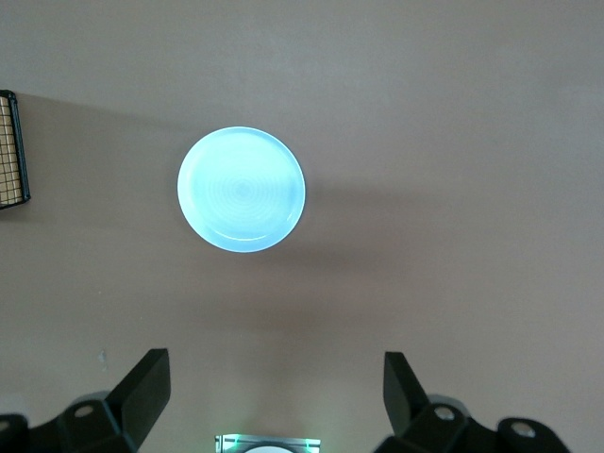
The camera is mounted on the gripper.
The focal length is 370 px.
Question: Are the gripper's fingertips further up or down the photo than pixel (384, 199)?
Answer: Down

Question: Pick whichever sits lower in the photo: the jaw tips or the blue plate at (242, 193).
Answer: The jaw tips

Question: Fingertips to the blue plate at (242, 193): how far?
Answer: About 41 cm

